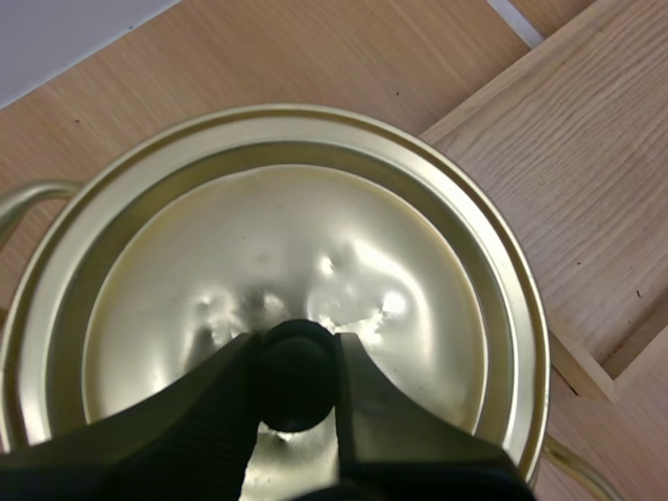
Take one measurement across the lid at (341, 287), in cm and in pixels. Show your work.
Actual span ≈ 16.0 cm
Edges: (28, 269), (538, 299)
Span in the image = √((538 − 28)² + (299 − 269)²) = 511 px
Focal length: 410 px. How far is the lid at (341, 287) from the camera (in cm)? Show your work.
Distance from the camera = focal length × actual span ÷ span in the image = 410 × 16.0 ÷ 511 = 12.8 cm
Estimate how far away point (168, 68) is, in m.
0.22
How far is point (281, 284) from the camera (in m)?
0.14
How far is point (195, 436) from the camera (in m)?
0.08
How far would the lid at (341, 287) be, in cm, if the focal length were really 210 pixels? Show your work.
Distance from the camera = focal length × actual span ÷ span in the image = 210 × 16.0 ÷ 511 = 6.6 cm
